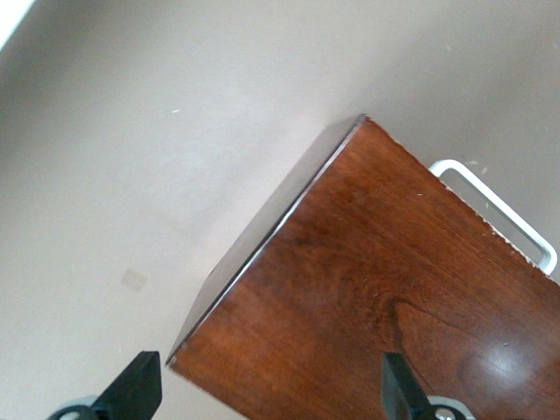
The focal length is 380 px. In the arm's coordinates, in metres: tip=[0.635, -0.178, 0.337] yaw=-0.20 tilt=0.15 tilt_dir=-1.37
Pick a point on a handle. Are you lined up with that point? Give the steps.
Handle: pixel (549, 258)
Where the gripper would land: (272, 265)
Gap right in the picture ≈ 0.278 m
Gap up in the picture ≈ -0.025 m
Picture right, in the arm's axes = (cos(yaw), sin(yaw)) = (cos(-0.20), sin(-0.20)) = (0.980, -0.199)
Picture up, in the arm's axes = (-sin(yaw), cos(yaw)) = (0.199, 0.980)
Move = gap right × picture right + gap up × picture up = 0.278 × (0.980, -0.199) + (-0.025) × (0.199, 0.980) = (0.267, -0.080) m
New position = tip + move = (0.635, -0.178) + (0.267, -0.080) = (0.902, -0.258) m
Length of the move = √(0.267² + (-0.080)²) = 0.279 m
Lined up (within 0.02 m)? 0.279 ≥ 0.02, so no
